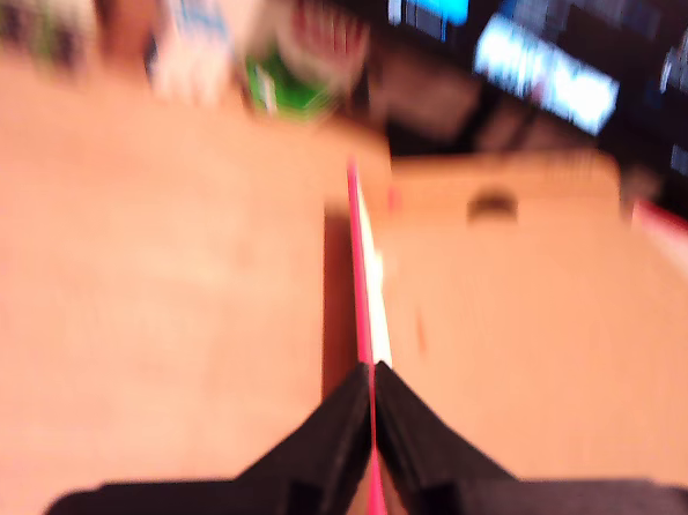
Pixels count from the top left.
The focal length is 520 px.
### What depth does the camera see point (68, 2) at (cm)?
41.9 cm from the camera.

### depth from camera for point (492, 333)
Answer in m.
It's roughly 0.312 m from the lens.

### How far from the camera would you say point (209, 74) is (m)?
Close to 0.483 m.

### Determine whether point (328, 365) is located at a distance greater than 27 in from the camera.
no

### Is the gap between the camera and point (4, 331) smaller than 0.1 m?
no

